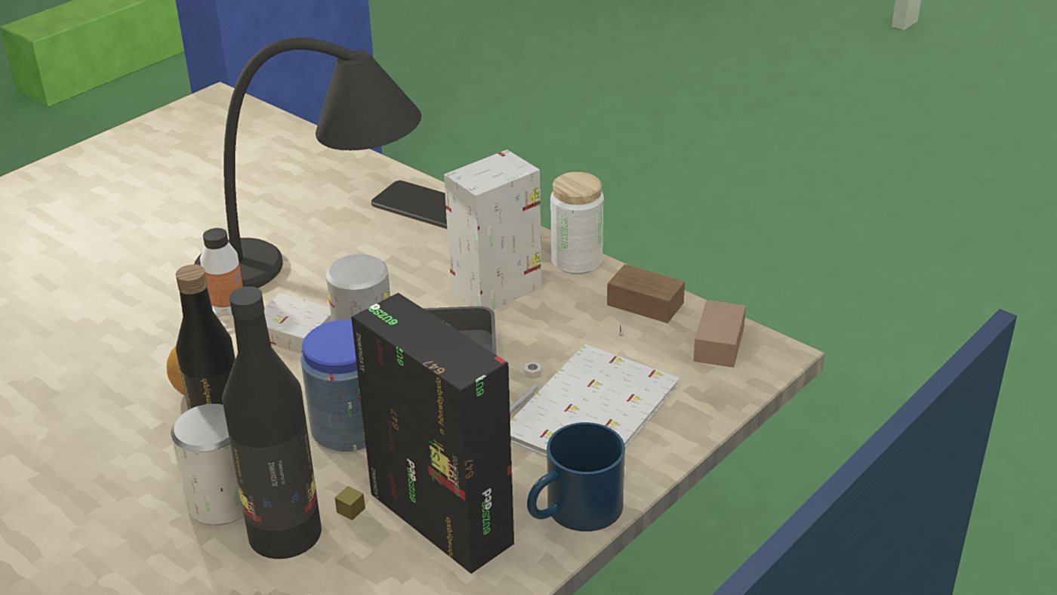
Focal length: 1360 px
What's the camera's distance to the nut @ (x=532, y=370)? Answer in a sentence. Measured from the camera, the nut @ (x=532, y=370) is 162 cm away.
In three-dimensional space, how far apart are the jar @ (x=577, y=223) and the point at (x=451, y=313)? Answer in a sentence. The jar @ (x=577, y=223) and the point at (x=451, y=313) are 21 cm apart.
Which one's further back, the point at (x=1001, y=25) or the bottle @ (x=220, y=268)? Answer in a sentence. Comparing how far the point at (x=1001, y=25) and the bottle @ (x=220, y=268) are from the camera, the farther is the point at (x=1001, y=25).
Is the point at (x=959, y=328) or is the block @ (x=645, y=293) the farther one from the camera? Answer in a sentence. Comparing the block @ (x=645, y=293) and the point at (x=959, y=328), the more distant object is the point at (x=959, y=328).
distance the bottle @ (x=220, y=268) and the nut @ (x=532, y=370)
Answer in a sentence. Measured point to point, the bottle @ (x=220, y=268) and the nut @ (x=532, y=370) are 41 cm apart.
Distance of the jar @ (x=577, y=223) from the lens? Answer in a sentence. From the lens, the jar @ (x=577, y=223) is about 175 cm away.
